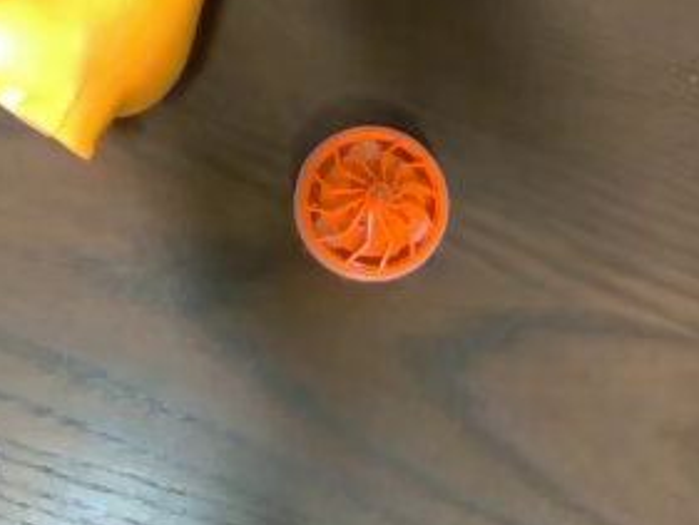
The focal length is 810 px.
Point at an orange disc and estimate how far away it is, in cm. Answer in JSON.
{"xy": [371, 185], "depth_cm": 26.5}
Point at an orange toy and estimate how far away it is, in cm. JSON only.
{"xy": [73, 36], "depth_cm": 23.0}
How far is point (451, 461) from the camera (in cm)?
27.8
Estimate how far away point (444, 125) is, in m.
0.30
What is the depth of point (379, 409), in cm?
27.8
